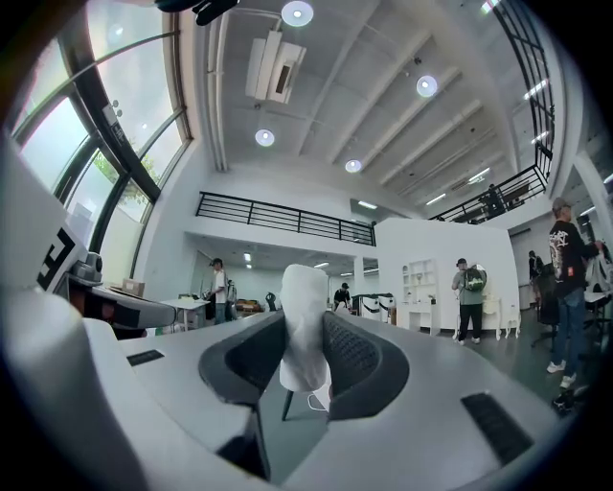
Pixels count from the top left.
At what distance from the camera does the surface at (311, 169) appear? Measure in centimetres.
Approximately 521.4 cm
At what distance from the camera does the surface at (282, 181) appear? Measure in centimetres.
Approximately 475.2 cm
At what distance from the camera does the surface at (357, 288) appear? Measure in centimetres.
Approximately 436.4 cm
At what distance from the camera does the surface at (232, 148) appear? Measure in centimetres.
Approximately 428.8 cm
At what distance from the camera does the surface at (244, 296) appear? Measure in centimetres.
Approximately 746.7 cm
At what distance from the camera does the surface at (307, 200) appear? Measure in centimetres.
Approximately 492.3 cm
